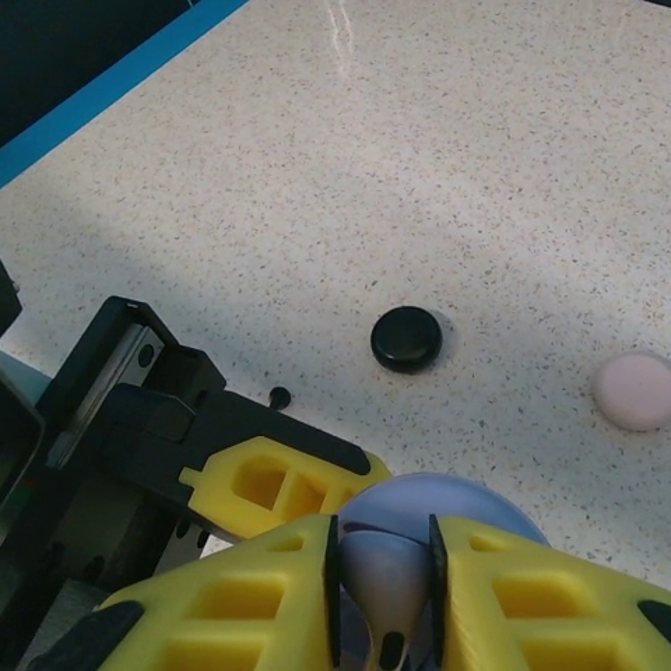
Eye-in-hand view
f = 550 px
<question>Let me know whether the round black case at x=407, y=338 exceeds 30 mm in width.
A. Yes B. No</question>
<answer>A</answer>
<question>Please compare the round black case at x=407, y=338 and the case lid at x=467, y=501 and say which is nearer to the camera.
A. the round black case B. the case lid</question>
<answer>B</answer>
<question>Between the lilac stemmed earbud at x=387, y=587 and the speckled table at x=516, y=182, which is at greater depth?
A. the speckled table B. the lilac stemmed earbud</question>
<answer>A</answer>
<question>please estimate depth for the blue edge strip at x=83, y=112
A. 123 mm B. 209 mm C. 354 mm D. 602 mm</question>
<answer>D</answer>
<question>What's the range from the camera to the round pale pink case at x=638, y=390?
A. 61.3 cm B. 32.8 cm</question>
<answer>B</answer>
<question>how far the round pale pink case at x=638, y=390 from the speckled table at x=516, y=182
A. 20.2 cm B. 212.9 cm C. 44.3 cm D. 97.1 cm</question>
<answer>A</answer>
